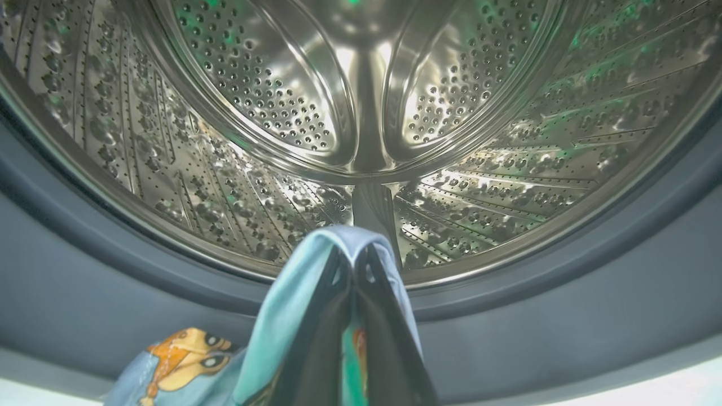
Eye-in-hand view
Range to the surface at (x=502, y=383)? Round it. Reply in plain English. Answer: 15 cm from the camera.
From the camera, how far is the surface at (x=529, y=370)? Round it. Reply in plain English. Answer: 14 cm or so.
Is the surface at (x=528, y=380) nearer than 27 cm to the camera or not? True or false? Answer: true
